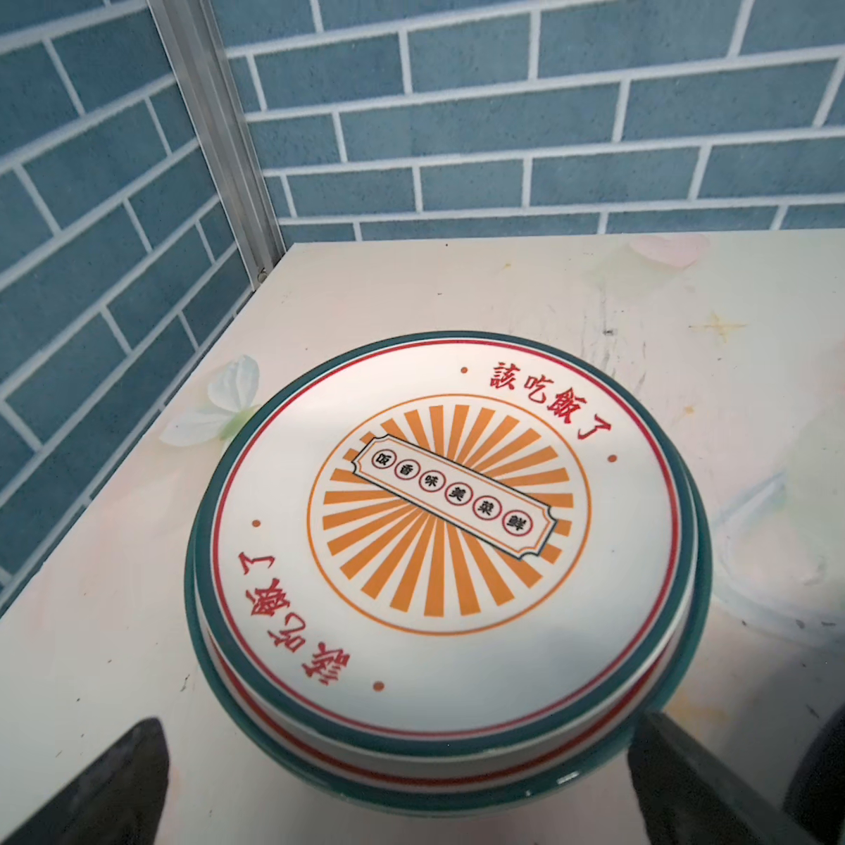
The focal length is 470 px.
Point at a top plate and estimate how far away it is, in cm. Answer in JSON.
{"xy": [441, 543], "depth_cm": 17.5}
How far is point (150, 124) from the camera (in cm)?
37.4
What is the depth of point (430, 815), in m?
0.125
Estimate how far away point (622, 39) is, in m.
0.311
